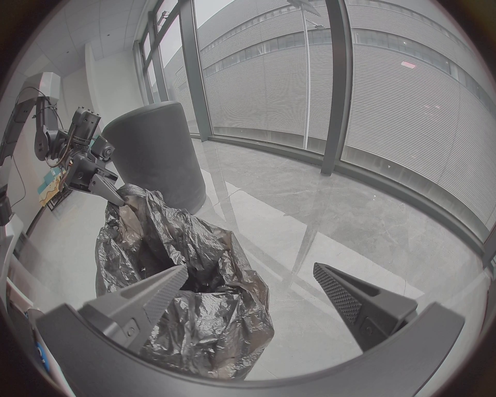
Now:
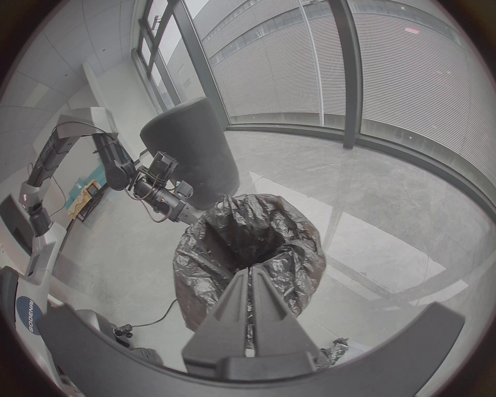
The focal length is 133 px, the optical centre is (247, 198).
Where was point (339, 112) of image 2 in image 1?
[322, 137]
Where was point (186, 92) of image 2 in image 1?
[177, 95]
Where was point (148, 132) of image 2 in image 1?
[110, 130]
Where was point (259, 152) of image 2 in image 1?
[234, 168]
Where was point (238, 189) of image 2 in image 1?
[202, 206]
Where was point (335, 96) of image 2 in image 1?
[320, 119]
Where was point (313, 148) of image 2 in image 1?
[290, 171]
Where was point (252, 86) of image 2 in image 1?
[239, 99]
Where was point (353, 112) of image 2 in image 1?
[335, 138]
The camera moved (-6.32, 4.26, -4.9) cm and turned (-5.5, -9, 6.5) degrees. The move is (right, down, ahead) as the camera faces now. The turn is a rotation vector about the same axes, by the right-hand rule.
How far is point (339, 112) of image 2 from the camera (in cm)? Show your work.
Match in image 1: (322, 137)
Lens distortion: too large to triangulate
Depth ≈ 65.5 cm
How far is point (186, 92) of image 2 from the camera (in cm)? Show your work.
Match in image 1: (177, 95)
Lens distortion: too large to triangulate
Depth ≈ 174.8 cm
